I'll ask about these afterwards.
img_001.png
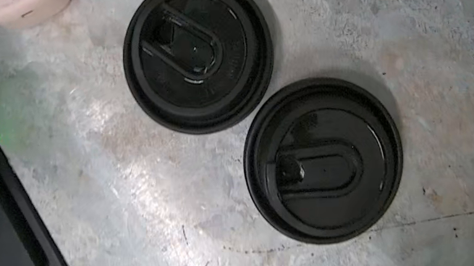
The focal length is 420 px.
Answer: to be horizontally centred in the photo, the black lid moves left.
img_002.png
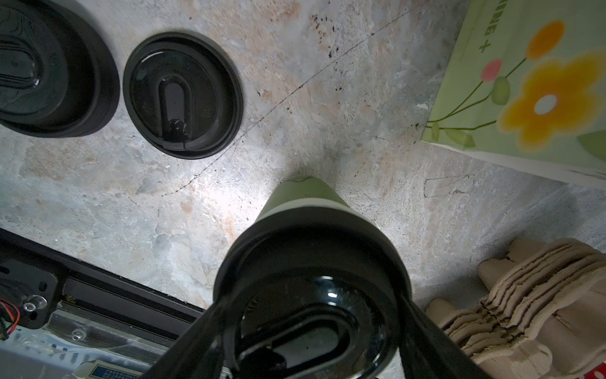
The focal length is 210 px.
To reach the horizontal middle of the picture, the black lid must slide right.
